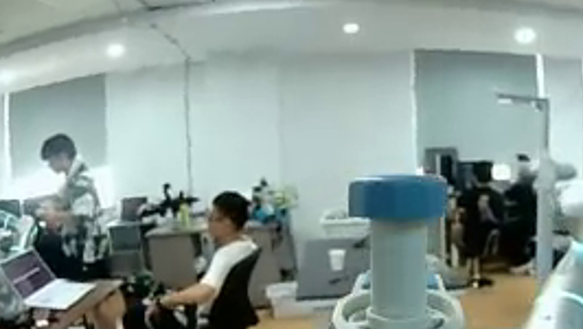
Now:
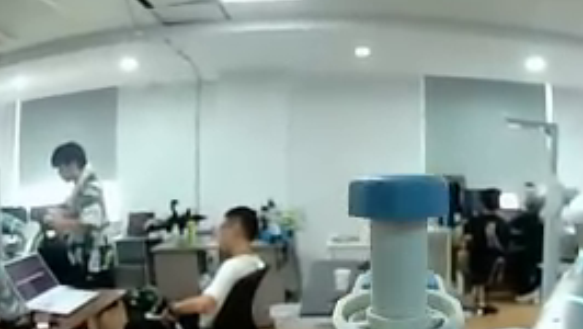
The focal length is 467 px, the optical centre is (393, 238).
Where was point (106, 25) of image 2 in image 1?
[91, 13]
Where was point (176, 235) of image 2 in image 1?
[170, 219]
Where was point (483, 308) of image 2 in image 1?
[478, 280]
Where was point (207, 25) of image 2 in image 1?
[192, 8]
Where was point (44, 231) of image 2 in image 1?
[38, 224]
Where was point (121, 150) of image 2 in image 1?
[111, 135]
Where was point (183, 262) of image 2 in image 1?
[177, 245]
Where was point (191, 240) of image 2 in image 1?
[185, 222]
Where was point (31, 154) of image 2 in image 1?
[21, 146]
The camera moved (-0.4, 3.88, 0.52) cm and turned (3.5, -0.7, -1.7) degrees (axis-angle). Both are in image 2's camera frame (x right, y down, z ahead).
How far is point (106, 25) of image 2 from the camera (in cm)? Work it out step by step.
Same point in image 1: (91, 13)
Lens distortion: too large to triangulate
Estimated depth ≈ 298.7 cm
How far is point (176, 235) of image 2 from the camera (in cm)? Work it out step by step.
Same point in image 1: (170, 219)
Lens distortion: too large to triangulate
Estimated depth ≈ 400.6 cm
